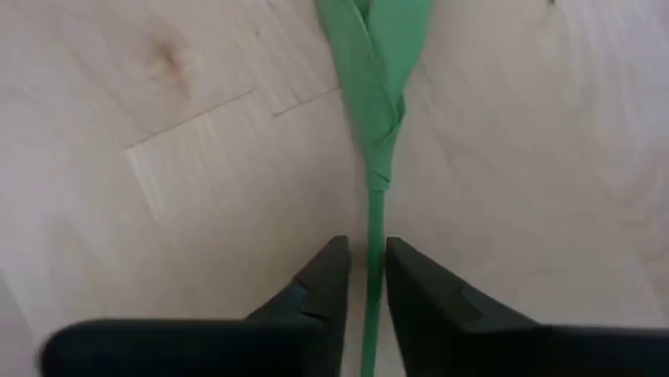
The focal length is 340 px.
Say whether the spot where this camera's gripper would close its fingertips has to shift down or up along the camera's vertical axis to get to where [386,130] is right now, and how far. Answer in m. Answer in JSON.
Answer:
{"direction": "up", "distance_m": 0.037}

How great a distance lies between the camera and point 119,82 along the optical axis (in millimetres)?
100

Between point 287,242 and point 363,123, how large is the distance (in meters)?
0.044

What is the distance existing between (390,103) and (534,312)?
8.2cm

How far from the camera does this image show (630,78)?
0.114m

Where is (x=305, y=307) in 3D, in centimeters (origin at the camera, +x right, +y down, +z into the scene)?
(-0.5, 2.1, 6.1)

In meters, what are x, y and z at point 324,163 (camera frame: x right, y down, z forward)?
(-0.004, -0.008, 0.105)

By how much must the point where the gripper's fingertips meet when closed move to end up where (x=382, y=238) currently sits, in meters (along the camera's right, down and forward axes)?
(0.004, -0.004, -0.005)

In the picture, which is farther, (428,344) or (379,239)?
(379,239)

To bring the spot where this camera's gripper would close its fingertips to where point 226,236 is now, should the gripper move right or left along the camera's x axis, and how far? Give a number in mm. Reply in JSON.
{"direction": "left", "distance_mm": 44}

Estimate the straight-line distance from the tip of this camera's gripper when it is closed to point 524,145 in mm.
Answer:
61

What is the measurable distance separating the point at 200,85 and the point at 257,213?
43 millimetres

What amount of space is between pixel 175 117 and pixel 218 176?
22mm

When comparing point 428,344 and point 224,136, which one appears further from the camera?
point 224,136

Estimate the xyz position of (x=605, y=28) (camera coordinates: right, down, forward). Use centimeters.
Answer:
(9.2, -5.5, 11.4)

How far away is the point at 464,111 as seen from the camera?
4.32 inches

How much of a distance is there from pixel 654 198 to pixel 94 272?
181mm

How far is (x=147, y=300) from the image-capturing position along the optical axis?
0.099 m

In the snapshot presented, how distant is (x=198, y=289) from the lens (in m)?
0.100

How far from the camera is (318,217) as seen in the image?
10.4 centimetres

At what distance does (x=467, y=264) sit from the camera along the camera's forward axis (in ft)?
0.352

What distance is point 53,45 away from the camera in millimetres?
99

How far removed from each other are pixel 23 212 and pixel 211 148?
0.056 metres

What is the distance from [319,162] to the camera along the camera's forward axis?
105 mm

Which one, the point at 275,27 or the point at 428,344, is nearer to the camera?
the point at 428,344
